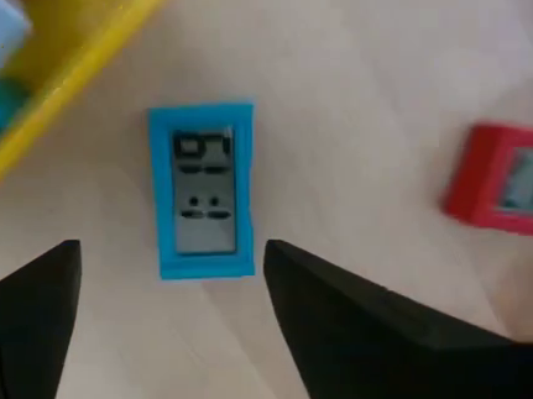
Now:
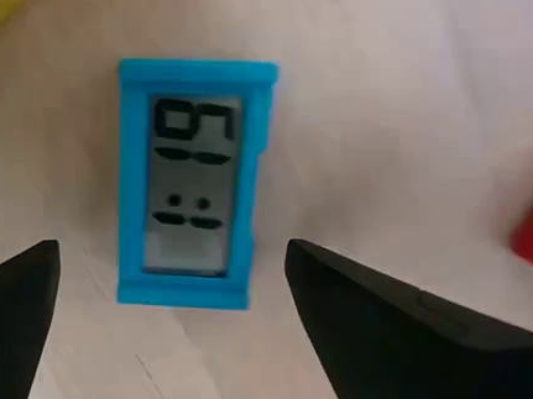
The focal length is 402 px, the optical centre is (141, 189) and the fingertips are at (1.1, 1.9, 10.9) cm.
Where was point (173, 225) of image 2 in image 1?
[195, 219]
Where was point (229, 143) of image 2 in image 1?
[227, 158]
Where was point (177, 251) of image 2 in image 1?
[200, 238]
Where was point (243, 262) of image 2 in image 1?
[246, 241]
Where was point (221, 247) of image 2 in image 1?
[231, 231]
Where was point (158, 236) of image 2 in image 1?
[186, 228]
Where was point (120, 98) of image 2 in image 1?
[149, 135]
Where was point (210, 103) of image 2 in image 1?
[210, 133]
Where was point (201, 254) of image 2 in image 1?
[217, 238]
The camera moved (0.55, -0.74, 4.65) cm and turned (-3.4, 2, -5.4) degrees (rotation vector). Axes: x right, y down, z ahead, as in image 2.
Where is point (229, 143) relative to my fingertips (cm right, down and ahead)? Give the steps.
In image 1: (227, 158)
Lens distortion: small
Corrected for the turn = (227, 158) rotated by (3.4, -2, 5.4) degrees = (217, 142)
Shift in x = 217 − 229 = -12 px
Pixels from centre = 217 − 141 = 76 px
Depth = (focal length × move right − pixels from centre × move ahead) / shift = (402 × 0.55 − 76 × 4.65) / (-12) = (221.1 − 353.4) / (-12) = -132.3 / (-12) = 11.0 cm
Right of the camera = (x − centre x) × depth / focal length = (229 − 141) × 11.0 / 402 = 2.4 cm
Down from the camera = (y − centre y) × depth / focal length = (143 − 189) × 11.0 / 402 = -1.3 cm
Offset = (right, down, depth) − fingertips = (2.4, -1.3, 11.0) − (1.1, 1.9, 10.9) = (1.3, -3.2, 0.1) cm
If I closed now, would that point be between the fingertips? no
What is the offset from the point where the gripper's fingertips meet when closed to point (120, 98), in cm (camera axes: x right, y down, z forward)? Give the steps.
In image 1: (149, 135)
Lens distortion: small
Corrected for the turn = (149, 135) rotated by (3.4, -2, 5.4) degrees = (141, 111)
Shift in x = 141 − 120 = 21 px
Pixels from centre = 141 − 141 = 0 px
Depth = (focal length × move right − pixels from centre × move ahead) / shift = (402 × 0.55 − 0 × 4.65) / 21 = (221.1 − 0) / 21 = 221.1 / 21 = 10.5 cm
Right of the camera = (x − centre x) × depth / focal length = (120 − 141) × 10.5 / 402 = -0.5 cm
Down from the camera = (y − centre y) × depth / focal length = (98 − 189) × 10.5 / 402 = -2.4 cm
Offset = (right, down, depth) − fingertips = (-0.5, -2.4, 10.5) − (1.1, 1.9, 10.9) = (-1.6, -4.3, -0.4) cm
If I closed now, would that point be between the fingertips? no
